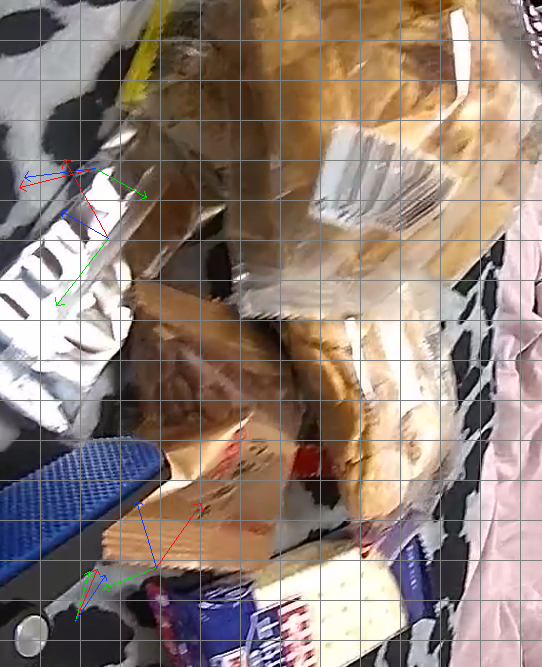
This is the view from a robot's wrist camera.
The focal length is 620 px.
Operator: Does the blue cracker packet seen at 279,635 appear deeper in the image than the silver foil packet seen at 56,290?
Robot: yes
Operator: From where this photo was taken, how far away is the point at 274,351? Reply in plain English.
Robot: Measured from the camera, the point at 274,351 is 0.186 meters away.
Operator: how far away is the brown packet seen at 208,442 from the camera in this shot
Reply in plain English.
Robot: The distance from the camera to the brown packet seen at 208,442 comes out to 0.149 meters.
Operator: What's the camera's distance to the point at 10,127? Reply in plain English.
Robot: The distance from the camera to the point at 10,127 is 0.144 meters.
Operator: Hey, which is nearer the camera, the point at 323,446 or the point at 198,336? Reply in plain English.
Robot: Depth-wise, of the point at 323,446 and the point at 198,336, the nearer is the point at 198,336.
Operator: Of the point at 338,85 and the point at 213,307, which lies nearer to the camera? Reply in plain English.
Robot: Looking at the point at 338,85 and the point at 213,307, what sits nearer the lens is the point at 338,85.
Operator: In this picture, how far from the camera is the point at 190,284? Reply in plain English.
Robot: Seen from the camera, the point at 190,284 lies at a depth of 0.184 meters.
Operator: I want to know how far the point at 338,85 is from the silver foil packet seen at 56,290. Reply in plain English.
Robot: The distance of the point at 338,85 from the silver foil packet seen at 56,290 is about 0.081 meters.
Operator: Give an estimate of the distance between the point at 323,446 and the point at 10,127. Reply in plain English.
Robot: The direct distance between the point at 323,446 and the point at 10,127 works out to 0.137 meters.
